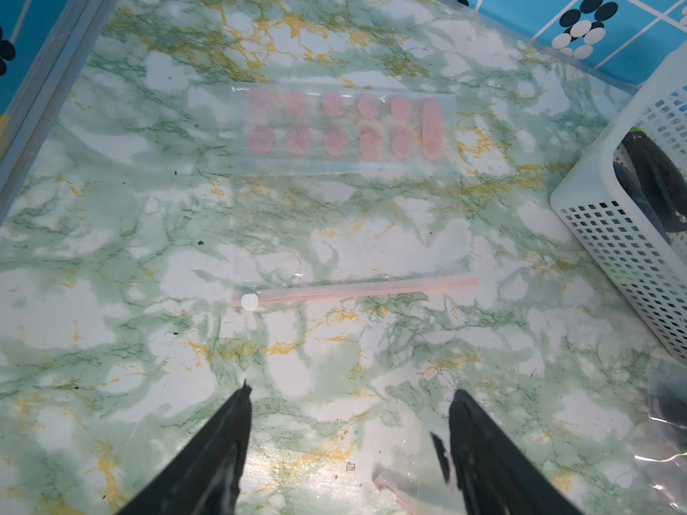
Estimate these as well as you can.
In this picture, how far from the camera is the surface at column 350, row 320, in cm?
30.9 centimetres
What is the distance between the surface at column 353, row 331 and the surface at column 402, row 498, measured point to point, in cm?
15.9 centimetres
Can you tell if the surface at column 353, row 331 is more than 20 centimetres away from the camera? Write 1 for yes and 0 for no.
1
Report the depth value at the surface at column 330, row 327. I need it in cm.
30.4 centimetres
